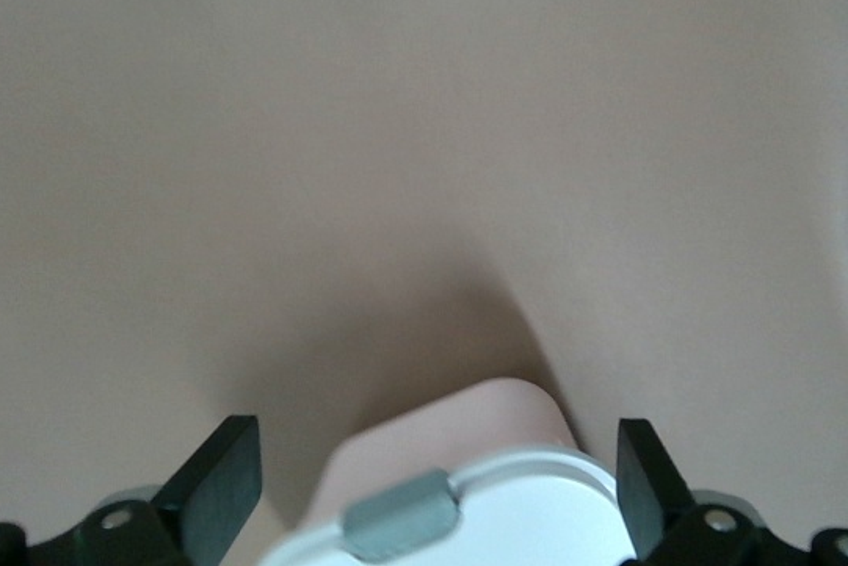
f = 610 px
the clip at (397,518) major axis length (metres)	0.068
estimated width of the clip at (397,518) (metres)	0.035
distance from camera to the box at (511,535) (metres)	0.331
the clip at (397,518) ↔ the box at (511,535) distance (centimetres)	6.4
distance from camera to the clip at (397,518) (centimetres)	32.3
